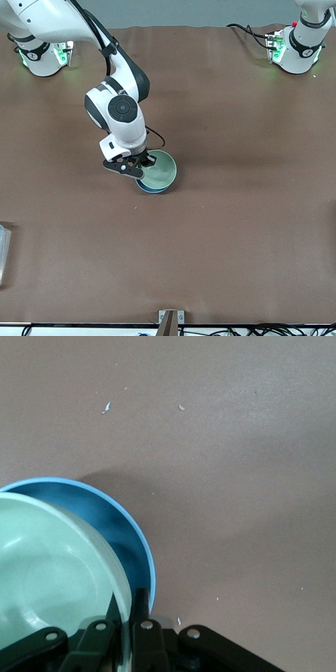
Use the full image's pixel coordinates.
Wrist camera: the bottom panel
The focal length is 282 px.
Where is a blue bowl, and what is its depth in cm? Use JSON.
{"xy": [122, 537], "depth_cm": 21.9}
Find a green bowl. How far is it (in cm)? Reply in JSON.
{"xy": [9, 579], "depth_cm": 18.6}
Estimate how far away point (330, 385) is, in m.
0.22
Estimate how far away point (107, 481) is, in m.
0.22
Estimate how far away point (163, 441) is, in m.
0.22
